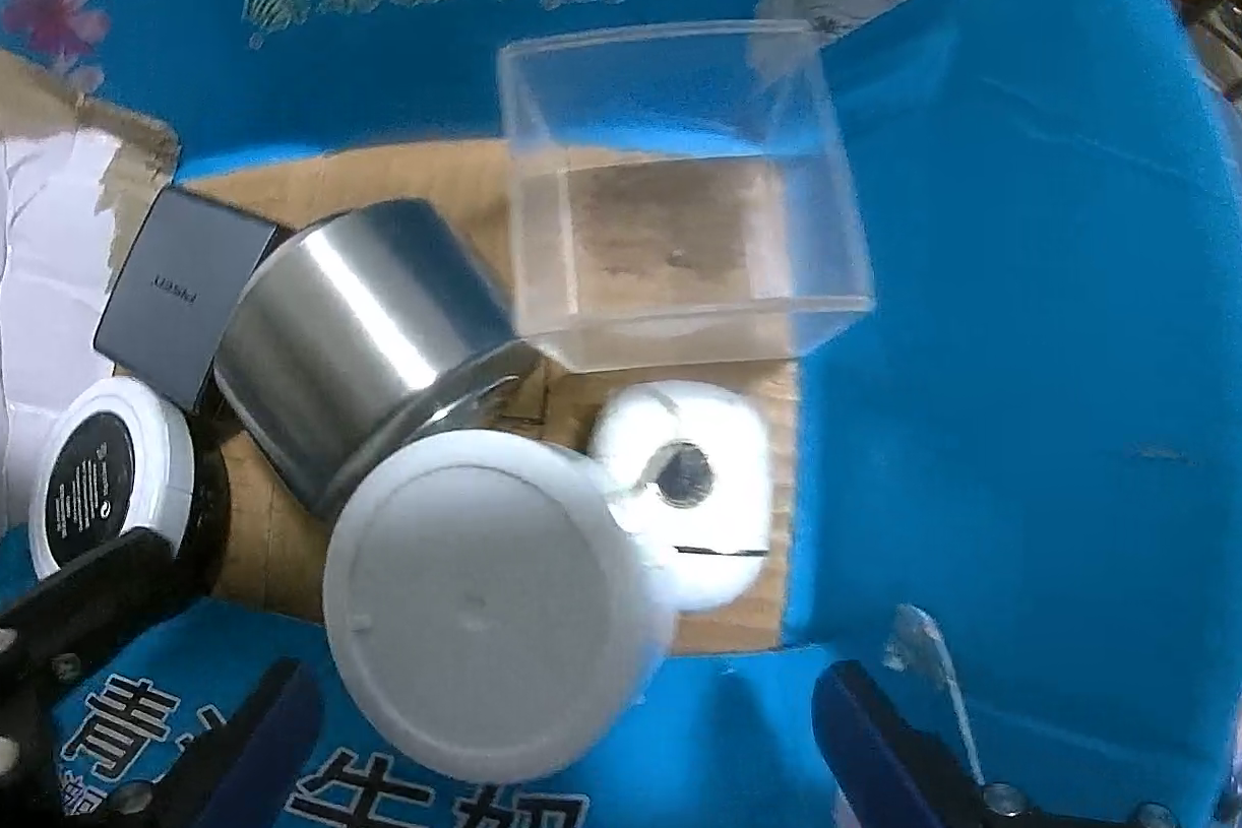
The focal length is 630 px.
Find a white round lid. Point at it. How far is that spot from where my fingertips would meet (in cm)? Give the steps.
Where the fingertips would meet: pixel (567, 663), depth ~ 12.9 cm
White round lid: pixel (494, 614), depth ~ 11.3 cm
Forward = object depth - fingertip depth = 11.3 - 12.9 = -1.6 cm
Right of the fingertips ~ -1.4 cm
Down from the fingertips ~ -1.4 cm
Straight-line distance = sqrt(forward**2 + right**2 + down**2) = sqrt((-1.6)**2 + (-1.4)**2 + (-1.4)**2) = 2.5 cm
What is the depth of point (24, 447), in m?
0.17
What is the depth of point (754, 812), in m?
0.12
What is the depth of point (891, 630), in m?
0.13
